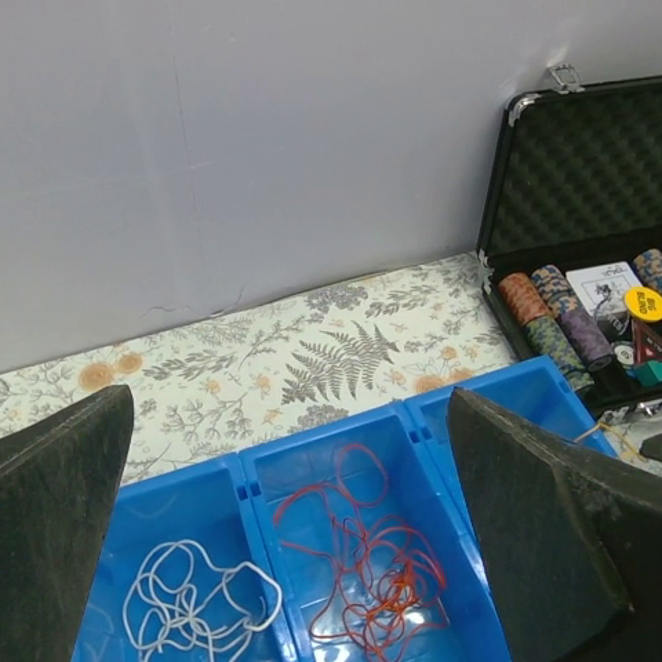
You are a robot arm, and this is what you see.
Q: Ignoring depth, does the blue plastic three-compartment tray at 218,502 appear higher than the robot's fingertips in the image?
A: No.
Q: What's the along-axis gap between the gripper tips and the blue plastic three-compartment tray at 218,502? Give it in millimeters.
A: 113 millimeters.
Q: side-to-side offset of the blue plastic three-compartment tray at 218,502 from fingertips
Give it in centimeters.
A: Left 6.8 centimeters.
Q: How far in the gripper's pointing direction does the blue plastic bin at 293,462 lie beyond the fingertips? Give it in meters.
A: 0.138 meters.
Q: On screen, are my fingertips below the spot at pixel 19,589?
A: No.
